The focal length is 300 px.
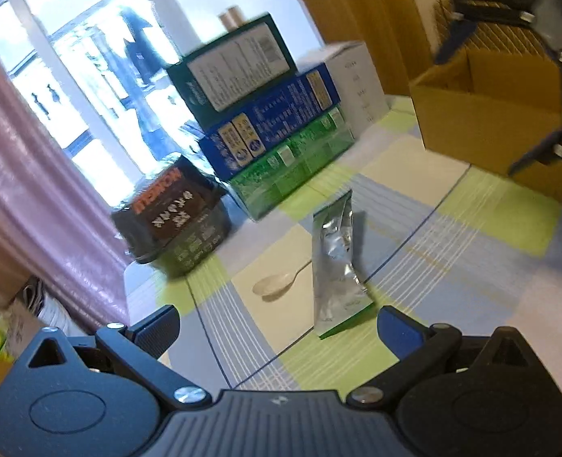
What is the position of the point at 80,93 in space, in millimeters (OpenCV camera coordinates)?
(-1026, -697, 1193)

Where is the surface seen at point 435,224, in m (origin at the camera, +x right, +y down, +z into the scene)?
(0.210, -0.006, 0.375)

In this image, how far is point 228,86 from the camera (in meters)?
0.444

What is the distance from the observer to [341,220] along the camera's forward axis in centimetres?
37.9

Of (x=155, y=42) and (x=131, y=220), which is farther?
(x=155, y=42)

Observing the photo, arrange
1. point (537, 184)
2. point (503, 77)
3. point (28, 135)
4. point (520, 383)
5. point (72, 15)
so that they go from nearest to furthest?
point (520, 383), point (537, 184), point (503, 77), point (28, 135), point (72, 15)

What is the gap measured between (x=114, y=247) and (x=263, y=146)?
122.3 cm

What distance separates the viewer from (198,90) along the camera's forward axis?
42.5 centimetres

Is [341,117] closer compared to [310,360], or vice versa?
[310,360]

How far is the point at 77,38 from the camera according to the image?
1.367 m

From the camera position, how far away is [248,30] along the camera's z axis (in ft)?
1.370

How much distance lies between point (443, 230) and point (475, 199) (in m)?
0.077

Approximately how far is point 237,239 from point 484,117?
455mm

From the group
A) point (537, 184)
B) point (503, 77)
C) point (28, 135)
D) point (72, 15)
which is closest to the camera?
point (537, 184)

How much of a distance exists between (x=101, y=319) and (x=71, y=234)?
483 mm

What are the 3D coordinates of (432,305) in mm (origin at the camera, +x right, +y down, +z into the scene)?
(169, 85, 300)

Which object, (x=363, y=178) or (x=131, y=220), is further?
(x=363, y=178)

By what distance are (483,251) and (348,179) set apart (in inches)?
11.08

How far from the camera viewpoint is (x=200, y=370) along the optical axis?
37.2 centimetres

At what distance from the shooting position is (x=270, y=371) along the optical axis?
1.092ft

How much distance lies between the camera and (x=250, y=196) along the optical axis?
530mm

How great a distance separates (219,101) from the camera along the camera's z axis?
17.66 inches

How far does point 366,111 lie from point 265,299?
0.455 meters
